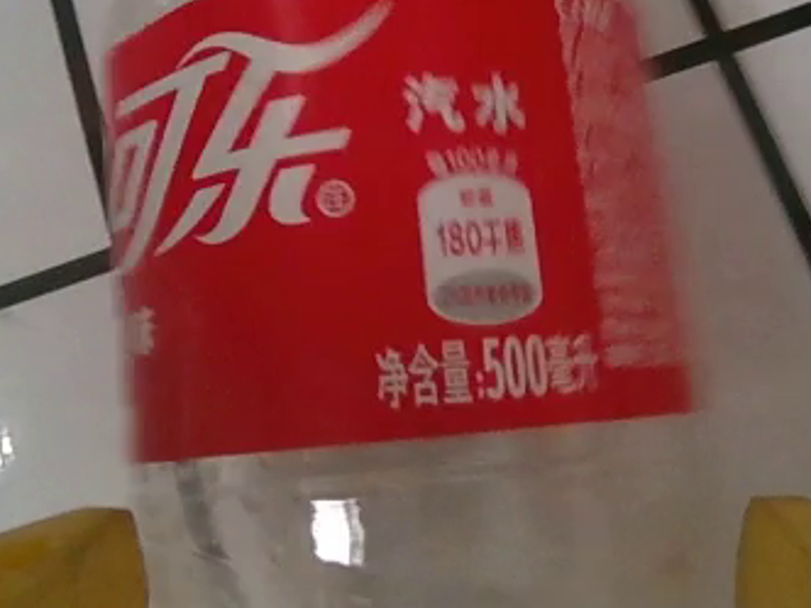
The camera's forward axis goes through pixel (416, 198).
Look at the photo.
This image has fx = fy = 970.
### Please report the offset of the red label from the fingertips as a signed x, y, z triple in meters along the camera axes x right, y forward, z up.
[-0.005, -0.008, 0.034]

### To reach the red-capped bottle, what x, y, z offset in meters should be added to the fingertip position? Axes are the camera's: x right, y forward, z up.
[-0.003, -0.010, 0.023]

